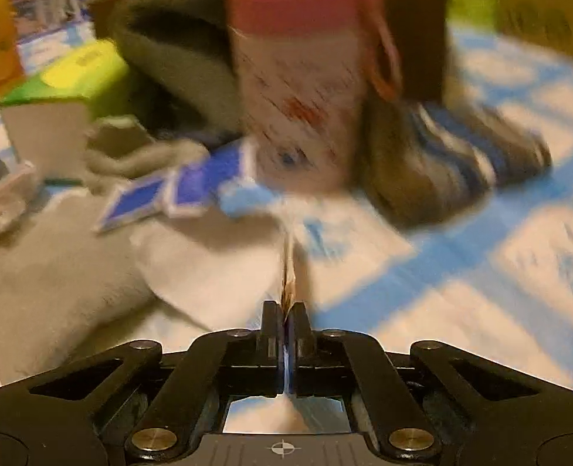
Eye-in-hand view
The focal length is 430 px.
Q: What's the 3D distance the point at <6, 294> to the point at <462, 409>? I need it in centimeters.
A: 25.1
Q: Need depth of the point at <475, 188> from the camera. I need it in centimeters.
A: 25.2
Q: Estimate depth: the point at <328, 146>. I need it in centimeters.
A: 26.6
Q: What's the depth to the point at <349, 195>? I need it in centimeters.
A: 28.2
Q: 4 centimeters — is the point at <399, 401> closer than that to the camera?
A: Nope
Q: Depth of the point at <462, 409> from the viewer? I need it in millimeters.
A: 66
